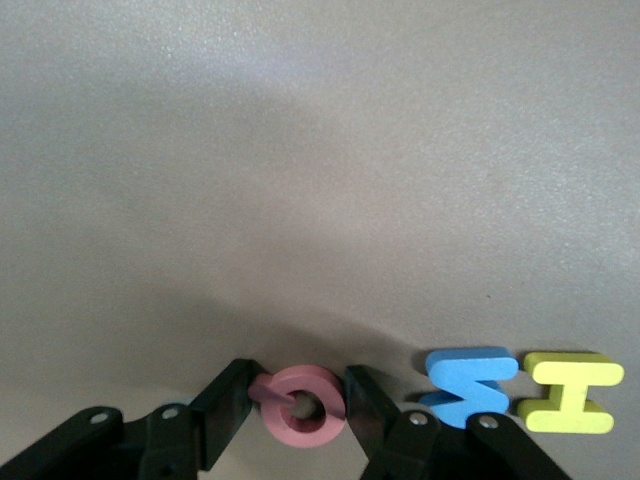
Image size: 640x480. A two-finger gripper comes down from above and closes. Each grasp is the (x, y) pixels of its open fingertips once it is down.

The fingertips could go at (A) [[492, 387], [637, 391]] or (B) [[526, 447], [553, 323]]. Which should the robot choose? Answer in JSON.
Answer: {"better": "B", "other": "blocked"}

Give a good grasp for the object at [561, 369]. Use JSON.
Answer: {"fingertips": [[536, 457], [591, 313]]}

